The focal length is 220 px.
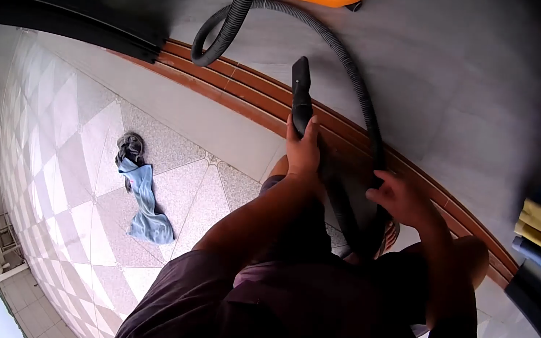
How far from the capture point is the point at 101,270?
3.536 ft

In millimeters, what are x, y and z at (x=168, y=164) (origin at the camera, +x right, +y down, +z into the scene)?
(-405, -21, 826)

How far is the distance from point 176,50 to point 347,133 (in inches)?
27.55

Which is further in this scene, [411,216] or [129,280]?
[129,280]

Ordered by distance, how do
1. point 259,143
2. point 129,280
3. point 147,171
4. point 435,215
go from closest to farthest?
point 435,215 → point 259,143 → point 147,171 → point 129,280

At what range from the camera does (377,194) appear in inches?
15.53

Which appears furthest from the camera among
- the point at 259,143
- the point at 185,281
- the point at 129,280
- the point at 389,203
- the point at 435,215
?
the point at 129,280

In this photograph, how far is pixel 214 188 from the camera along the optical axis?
793mm

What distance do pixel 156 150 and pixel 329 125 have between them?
2.197ft

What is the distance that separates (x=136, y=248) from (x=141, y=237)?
0.138m

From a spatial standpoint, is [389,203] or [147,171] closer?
[389,203]

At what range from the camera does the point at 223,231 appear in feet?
1.173

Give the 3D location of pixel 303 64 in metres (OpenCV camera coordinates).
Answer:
(0.092, -0.299, 0.585)

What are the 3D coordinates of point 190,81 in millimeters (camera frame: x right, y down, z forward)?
(-295, -325, 749)

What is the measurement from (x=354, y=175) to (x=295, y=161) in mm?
264

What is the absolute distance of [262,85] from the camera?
0.691 meters

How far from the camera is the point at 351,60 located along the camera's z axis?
2.024ft

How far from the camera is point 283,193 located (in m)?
0.399

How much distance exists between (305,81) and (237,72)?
282 millimetres

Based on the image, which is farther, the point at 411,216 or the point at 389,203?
the point at 389,203

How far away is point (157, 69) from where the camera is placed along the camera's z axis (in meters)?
0.776

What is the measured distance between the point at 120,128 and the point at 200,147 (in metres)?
0.456

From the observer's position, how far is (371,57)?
58.6cm
